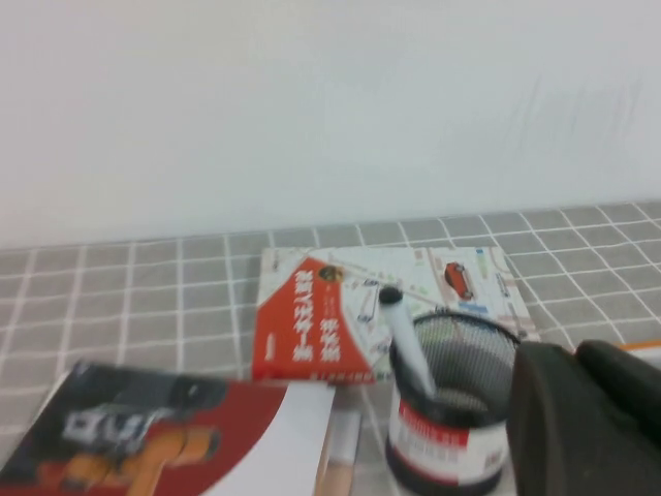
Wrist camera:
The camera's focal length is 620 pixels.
how far apart pixel (25, 190) and the pen holder located at (449, 434)
Answer: 48.8 centimeters
Compared with the pen holder located at (449, 434), is pixel (25, 190) closer to the camera? Return a boolean.
Answer: false
What's the z-distance of pixel (129, 143) from the camera?
Answer: 62.0 centimeters
Pixel (480, 454) and pixel (386, 182): which one is nearer to the camera?
Answer: pixel (480, 454)
